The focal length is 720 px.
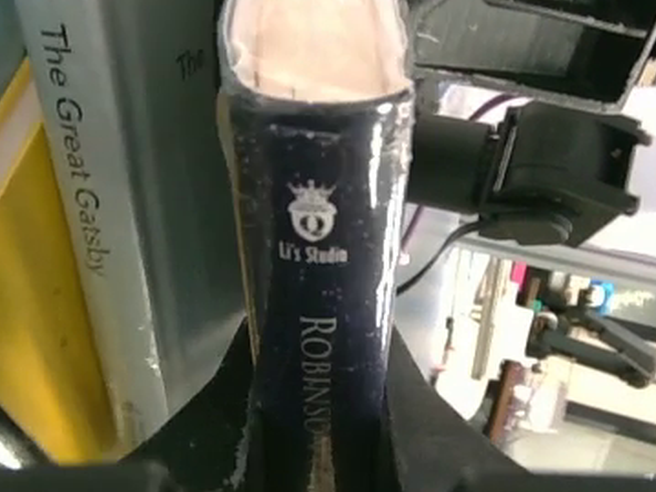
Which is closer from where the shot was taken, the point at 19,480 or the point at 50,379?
the point at 19,480

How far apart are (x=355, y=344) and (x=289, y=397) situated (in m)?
0.012

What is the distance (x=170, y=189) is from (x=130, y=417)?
0.061m

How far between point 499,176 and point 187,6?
312mm

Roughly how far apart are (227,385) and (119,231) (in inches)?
2.19

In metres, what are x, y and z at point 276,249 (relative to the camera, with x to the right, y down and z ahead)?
(-0.005, 0.000, 0.072)

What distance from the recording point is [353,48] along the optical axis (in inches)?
2.63

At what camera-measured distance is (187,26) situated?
0.152 m

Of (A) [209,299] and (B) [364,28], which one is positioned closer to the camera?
(B) [364,28]

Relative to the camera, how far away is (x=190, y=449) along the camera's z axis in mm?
83

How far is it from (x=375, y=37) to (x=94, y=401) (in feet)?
0.451

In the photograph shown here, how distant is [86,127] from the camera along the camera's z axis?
135 mm

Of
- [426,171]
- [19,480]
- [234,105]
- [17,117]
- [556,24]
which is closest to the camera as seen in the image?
[19,480]

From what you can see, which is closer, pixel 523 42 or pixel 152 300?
pixel 152 300

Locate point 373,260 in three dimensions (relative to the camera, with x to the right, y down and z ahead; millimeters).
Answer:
(5, 1, 74)

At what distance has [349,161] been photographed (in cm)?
6.5

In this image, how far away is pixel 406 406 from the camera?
0.319 feet

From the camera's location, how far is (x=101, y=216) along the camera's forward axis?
5.76 inches

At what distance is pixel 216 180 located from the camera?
7.00 inches

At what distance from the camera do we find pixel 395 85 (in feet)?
0.210

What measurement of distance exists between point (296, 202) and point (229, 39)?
0.017 m

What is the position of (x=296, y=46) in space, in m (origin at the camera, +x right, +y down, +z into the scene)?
(-0.003, -0.019, 0.067)

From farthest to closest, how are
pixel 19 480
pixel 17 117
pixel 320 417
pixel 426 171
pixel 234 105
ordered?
pixel 426 171
pixel 17 117
pixel 320 417
pixel 234 105
pixel 19 480
